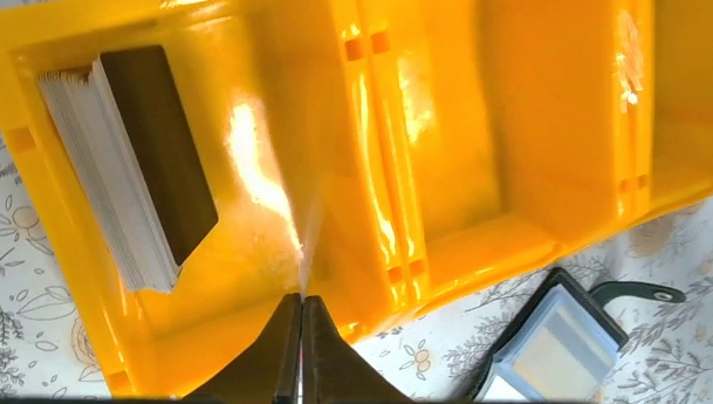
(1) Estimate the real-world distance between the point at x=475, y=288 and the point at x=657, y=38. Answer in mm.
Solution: 202 mm
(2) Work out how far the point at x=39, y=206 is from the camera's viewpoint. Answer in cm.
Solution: 15 cm
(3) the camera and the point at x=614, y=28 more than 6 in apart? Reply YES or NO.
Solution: YES
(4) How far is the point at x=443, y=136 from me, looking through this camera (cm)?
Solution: 29 cm
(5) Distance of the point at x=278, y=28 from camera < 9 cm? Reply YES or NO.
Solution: NO
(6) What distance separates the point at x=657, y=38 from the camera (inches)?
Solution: 13 in
